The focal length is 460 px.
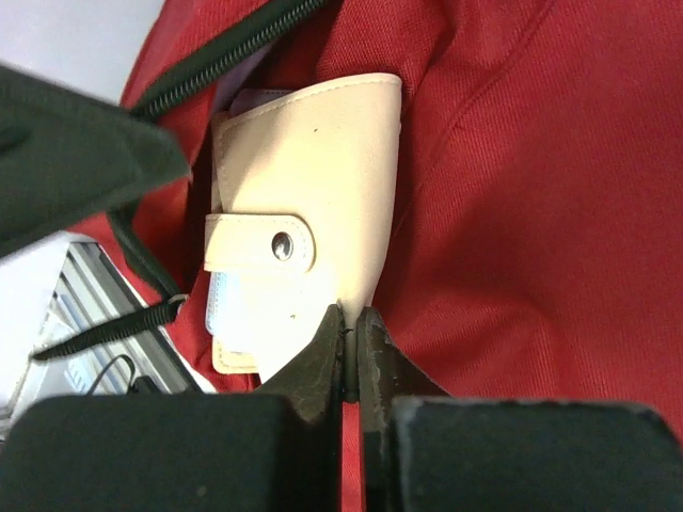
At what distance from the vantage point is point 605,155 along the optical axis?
0.455 ft

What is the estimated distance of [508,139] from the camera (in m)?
0.148

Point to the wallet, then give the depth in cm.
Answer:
(351, 316), 13.7 cm

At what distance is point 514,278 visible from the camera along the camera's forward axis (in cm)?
15.2

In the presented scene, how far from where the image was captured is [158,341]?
46.1cm

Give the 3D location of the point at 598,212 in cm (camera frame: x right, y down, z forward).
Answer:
(8.0, -1.4, 14.1)

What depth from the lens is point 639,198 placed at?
5.37 inches

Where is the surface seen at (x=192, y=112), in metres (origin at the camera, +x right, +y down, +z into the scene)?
(-0.042, -0.041, 0.133)

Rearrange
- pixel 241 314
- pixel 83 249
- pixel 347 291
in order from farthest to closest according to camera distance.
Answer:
1. pixel 83 249
2. pixel 241 314
3. pixel 347 291

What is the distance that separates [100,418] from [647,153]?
154mm

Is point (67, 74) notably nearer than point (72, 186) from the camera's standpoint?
No

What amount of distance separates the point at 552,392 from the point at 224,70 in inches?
5.65

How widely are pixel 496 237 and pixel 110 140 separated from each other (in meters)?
0.118

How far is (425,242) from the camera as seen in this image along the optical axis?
0.534 ft

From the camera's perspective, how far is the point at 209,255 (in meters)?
0.165

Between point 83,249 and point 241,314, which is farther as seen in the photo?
point 83,249

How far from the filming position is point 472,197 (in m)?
0.154
